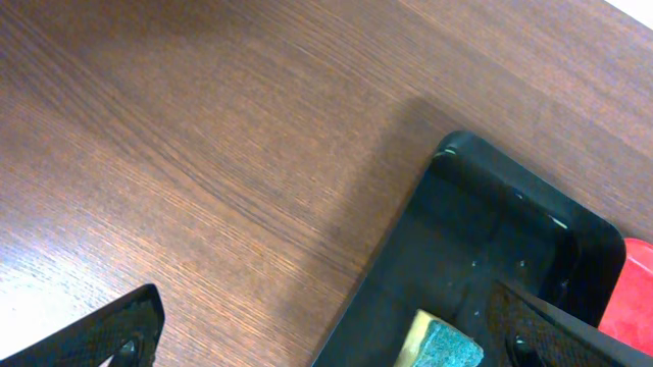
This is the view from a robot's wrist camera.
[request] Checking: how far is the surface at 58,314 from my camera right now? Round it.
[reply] 26 cm
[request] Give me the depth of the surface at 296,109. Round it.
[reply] 31 cm
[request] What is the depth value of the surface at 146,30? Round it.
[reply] 30 cm
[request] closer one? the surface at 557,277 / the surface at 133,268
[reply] the surface at 133,268
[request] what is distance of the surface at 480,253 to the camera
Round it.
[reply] 31 cm
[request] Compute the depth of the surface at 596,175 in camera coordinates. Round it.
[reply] 34 cm
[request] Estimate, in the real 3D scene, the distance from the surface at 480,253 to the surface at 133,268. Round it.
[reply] 30 cm
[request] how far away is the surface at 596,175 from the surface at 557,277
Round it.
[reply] 12 cm
